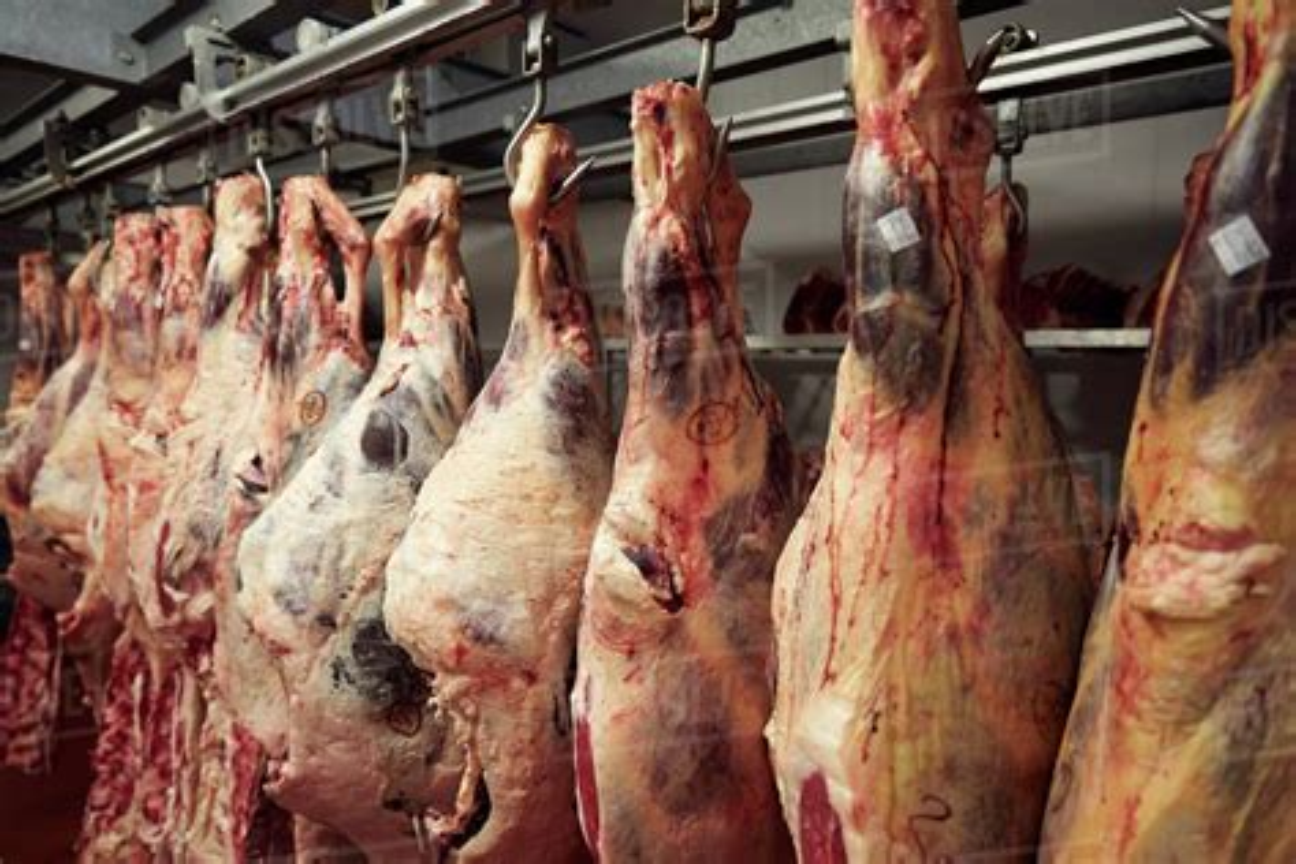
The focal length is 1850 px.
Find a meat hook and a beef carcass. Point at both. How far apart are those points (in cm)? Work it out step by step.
Meat hook: at (540, 72), depth ≈ 241.2 cm
Beef carcass: at (354, 542), depth ≈ 255.7 cm
Difference in the image plane ≈ 67.7 cm
Depth difference = 255.7 - 241.2 = 14.5 cm
Straight-line distance = √(difference in the image plane² + depth difference²) = √(67.7² + 14.5²) = 69.2 cm
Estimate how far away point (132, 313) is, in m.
3.640
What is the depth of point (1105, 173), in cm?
278.0
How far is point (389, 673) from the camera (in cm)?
253.3
